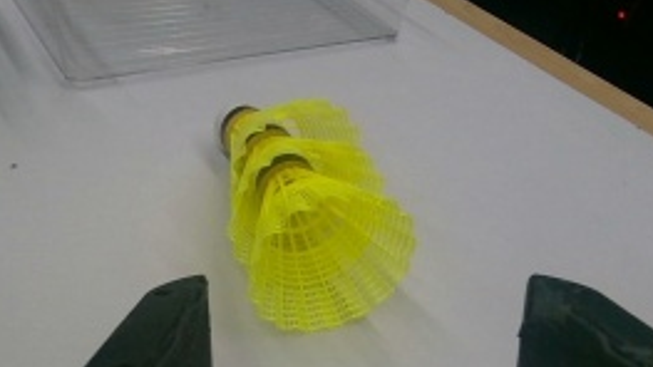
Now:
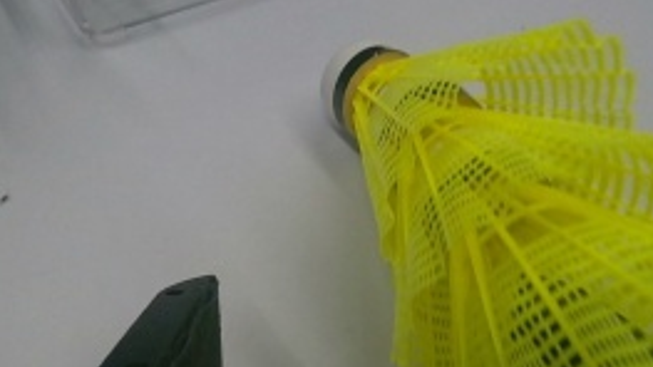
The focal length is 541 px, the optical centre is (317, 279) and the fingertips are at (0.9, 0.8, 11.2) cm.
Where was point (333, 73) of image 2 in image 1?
[220, 119]
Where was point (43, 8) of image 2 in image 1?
[36, 60]
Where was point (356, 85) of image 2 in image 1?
[232, 125]
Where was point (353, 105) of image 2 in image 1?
[230, 136]
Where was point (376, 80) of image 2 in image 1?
[242, 122]
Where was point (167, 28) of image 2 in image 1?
[121, 83]
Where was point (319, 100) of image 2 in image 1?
[212, 133]
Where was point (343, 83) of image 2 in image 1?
[225, 124]
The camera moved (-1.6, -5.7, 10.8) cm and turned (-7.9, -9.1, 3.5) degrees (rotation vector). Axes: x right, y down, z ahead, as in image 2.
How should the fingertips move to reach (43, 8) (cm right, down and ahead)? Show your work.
In image 1: (36, 60)
Lens distortion: small
With the camera's turn undone = (36, 60) rotated by (7.9, 9.1, -3.5) degrees = (109, 2)
Shift in x = 109 - 43 = 66 px
Pixels from centre = 109 - 317 = -208 px
Depth = (focal length * move right - pixels from centre * move ahead) / shift = (541 * (-1.6) - (-208) * 10.8) / 66 = (-865.6 - (-2246.4)) / 66 = 1380.8 / 66 = 20.9 cm
Right of the camera ~ -10.7 cm
Down from the camera ~ -10.6 cm
From the fingertips = (right, down, depth) - fingertips = (-10.7, -10.6, 20.9) - (0.9, 0.8, 11.2) = (-11.6, -11.4, 9.7) cm
Between the fingers? no
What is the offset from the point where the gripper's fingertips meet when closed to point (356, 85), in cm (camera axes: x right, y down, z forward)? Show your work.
In image 1: (232, 125)
Lens distortion: small
With the camera's turn undone = (232, 125) rotated by (7.9, 9.1, -3.5) degrees = (305, 46)
Shift in x = 305 - 356 = -51 px
Pixels from centre = 305 - 317 = -12 px
Depth = (focal length * move right - pixels from centre * move ahead) / shift = (541 * (-1.6) - (-12) * 10.8) / (-51) = (-865.6 - (-129.6)) / (-51) = -736 / (-51) = 14.4 cm
Right of the camera = (x - centre x) * depth / focal length = (356 - 317) * 14.4 / 541 = 1.0 cm
Down from the camera = (y - centre y) * depth / focal length = (85 - 279) * 14.4 / 541 = -5.2 cm
From the fingertips = (right, down, depth) - fingertips = (1.0, -5.2, 14.4) - (0.9, 0.8, 11.2) = (0.1, -6.0, 3.2) cm
Between the fingers? no
